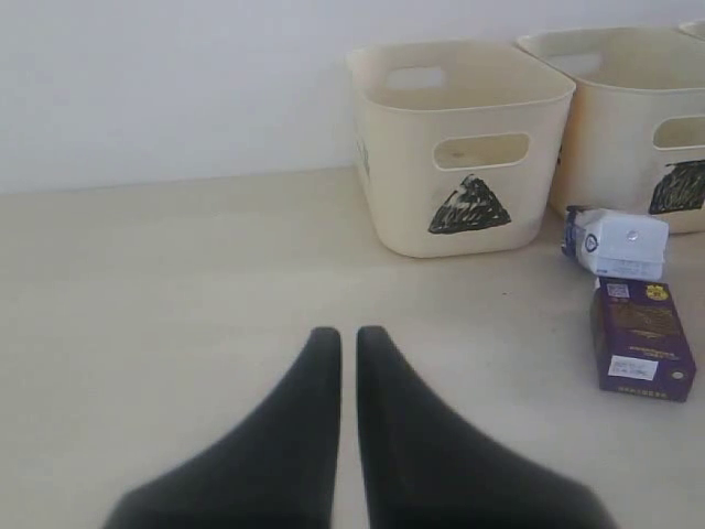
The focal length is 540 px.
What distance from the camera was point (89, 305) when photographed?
0.456m

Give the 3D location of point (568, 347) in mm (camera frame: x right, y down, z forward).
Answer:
(156, 77, 389)

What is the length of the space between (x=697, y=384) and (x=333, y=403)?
0.363m

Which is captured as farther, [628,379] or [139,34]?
[139,34]

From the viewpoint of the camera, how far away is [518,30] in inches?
24.52

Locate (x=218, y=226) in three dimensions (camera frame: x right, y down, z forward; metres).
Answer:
(-0.137, -0.014, 0.565)

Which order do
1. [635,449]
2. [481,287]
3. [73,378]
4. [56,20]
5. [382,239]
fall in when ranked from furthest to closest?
[56,20]
[382,239]
[481,287]
[73,378]
[635,449]

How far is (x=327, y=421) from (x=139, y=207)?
0.586m

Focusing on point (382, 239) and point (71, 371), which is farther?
point (382, 239)

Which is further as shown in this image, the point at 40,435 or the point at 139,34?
the point at 139,34

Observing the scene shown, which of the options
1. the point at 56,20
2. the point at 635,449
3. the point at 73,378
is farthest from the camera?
the point at 56,20

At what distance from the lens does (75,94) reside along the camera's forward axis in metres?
0.607

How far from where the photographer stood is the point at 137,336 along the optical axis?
1.379ft

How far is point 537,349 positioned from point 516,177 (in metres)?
0.141

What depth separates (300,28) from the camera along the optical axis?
595 millimetres

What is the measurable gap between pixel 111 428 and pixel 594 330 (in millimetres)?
330

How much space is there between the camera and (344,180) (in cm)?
65.4

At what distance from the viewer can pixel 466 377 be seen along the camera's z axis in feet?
1.208

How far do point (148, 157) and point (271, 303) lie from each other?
312 mm

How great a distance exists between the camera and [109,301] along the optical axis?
461mm

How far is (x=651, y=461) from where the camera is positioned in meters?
0.309

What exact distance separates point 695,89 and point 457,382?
278 mm

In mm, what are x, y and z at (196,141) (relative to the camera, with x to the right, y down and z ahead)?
(-184, -118, 652)
